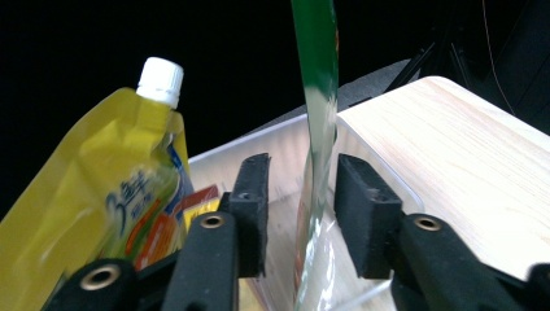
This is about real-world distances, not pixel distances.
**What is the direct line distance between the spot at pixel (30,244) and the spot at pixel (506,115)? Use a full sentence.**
The distance from the spot at pixel (30,244) to the spot at pixel (506,115) is 17.6 inches.

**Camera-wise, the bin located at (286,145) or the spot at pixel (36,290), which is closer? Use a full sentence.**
Between the bin located at (286,145) and the spot at pixel (36,290), the one that comes first in depth is the spot at pixel (36,290).

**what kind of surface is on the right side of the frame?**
It's a flat, light wood-grain surface, like a board or tabletop.

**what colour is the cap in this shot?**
The cap is white.

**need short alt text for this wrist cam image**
Gripper around a shiny green-topped packet over a pale bin

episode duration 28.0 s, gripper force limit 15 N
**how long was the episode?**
The episode lasted 28.0 s.

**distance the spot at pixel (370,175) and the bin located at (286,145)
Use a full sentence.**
A string stretched from the spot at pixel (370,175) to the bin located at (286,145) would measure 7.1 inches.

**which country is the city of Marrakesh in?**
Marrakesh is in Morocco.

